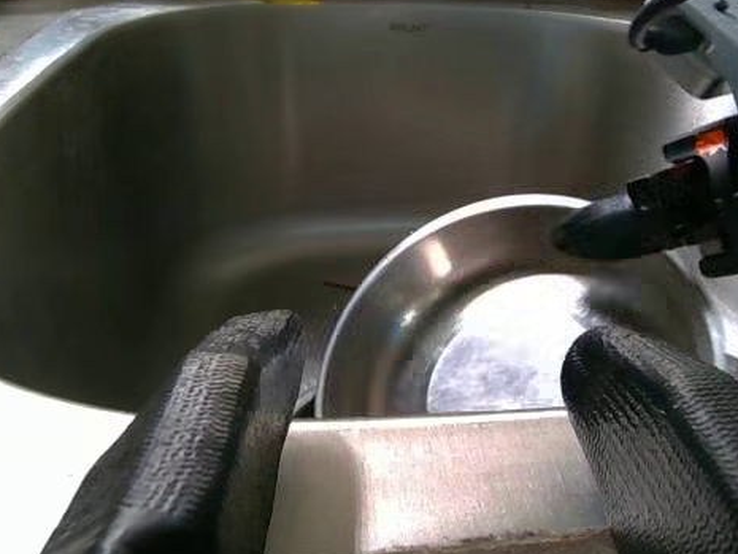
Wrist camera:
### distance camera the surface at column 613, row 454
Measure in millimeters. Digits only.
89

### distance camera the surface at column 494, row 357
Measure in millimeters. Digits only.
282

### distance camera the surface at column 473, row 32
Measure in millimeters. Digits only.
517

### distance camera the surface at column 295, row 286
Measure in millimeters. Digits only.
524

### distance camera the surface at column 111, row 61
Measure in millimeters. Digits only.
375

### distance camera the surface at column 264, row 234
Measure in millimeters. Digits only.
534

